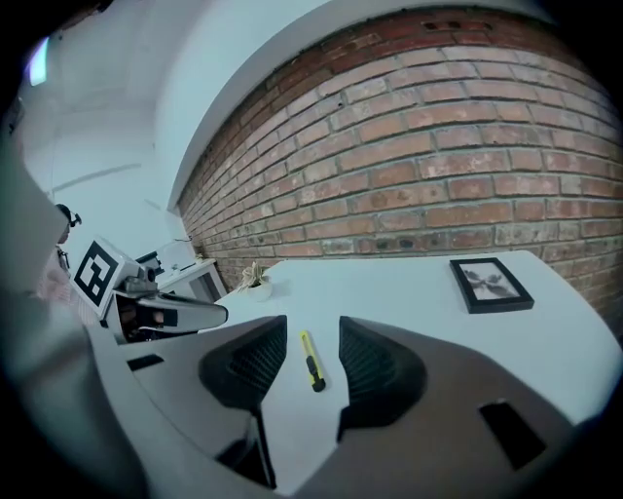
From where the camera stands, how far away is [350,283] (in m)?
0.32

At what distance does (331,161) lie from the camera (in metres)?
0.37

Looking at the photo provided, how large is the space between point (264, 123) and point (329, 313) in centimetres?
63.3

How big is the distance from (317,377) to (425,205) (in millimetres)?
385

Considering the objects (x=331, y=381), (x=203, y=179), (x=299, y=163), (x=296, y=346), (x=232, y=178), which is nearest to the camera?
(x=331, y=381)

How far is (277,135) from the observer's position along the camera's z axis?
0.42 meters

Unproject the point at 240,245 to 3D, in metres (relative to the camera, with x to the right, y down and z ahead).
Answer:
(-0.396, -0.014, 0.761)

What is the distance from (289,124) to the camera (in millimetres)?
386

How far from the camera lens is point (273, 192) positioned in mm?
515

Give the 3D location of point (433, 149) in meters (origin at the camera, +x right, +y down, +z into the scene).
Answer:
(0.266, -0.217, 0.233)

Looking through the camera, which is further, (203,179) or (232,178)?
(203,179)

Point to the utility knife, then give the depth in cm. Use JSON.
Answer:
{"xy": [310, 359], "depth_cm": 15.5}

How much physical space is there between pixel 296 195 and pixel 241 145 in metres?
0.37

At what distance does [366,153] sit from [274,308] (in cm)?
42.3

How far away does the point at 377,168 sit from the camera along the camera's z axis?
31.6 centimetres

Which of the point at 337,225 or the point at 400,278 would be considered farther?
the point at 337,225

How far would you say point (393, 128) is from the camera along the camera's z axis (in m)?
0.26

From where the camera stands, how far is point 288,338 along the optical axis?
0.679 feet
